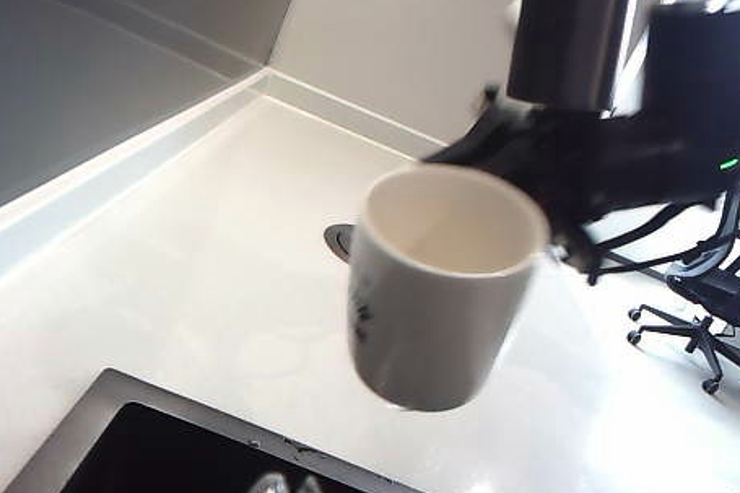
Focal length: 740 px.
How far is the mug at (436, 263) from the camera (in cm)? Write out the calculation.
True span ≈ 12.3 cm
Edges: (378, 394), (478, 171)
Span in the image = sqrt((478 - 378)^2 + (394 - 171)^2) = 244 px
Distance = focal length * true span / span in the image = 740 * 12.3 / 244 = 37.3 cm
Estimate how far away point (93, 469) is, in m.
0.419
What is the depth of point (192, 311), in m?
0.612
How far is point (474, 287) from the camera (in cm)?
31.8
